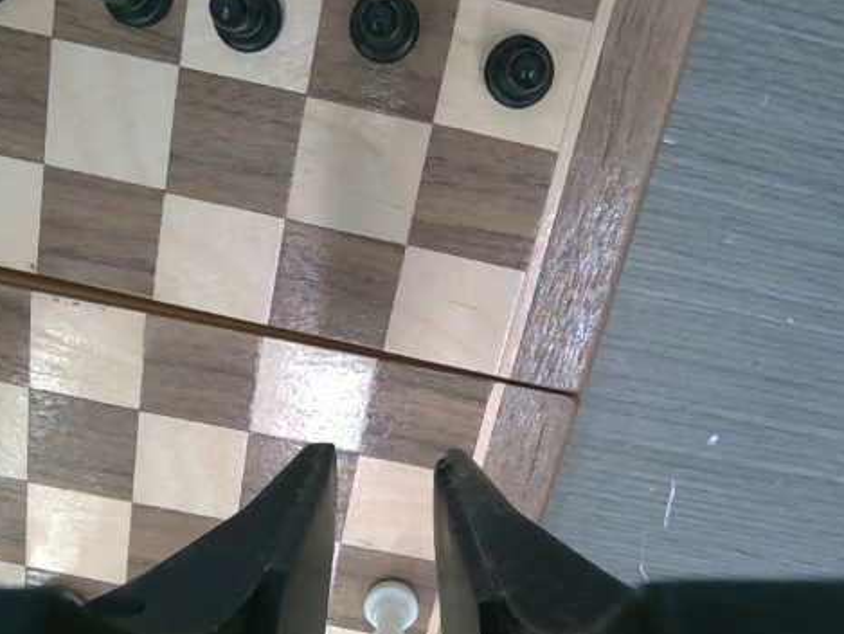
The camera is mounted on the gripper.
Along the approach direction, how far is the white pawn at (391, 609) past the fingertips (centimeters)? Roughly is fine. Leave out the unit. 1
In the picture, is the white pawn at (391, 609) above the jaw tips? no
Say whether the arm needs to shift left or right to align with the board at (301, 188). left
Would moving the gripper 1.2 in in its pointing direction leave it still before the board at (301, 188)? yes
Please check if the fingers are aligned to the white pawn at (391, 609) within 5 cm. no
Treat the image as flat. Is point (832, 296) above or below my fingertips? above
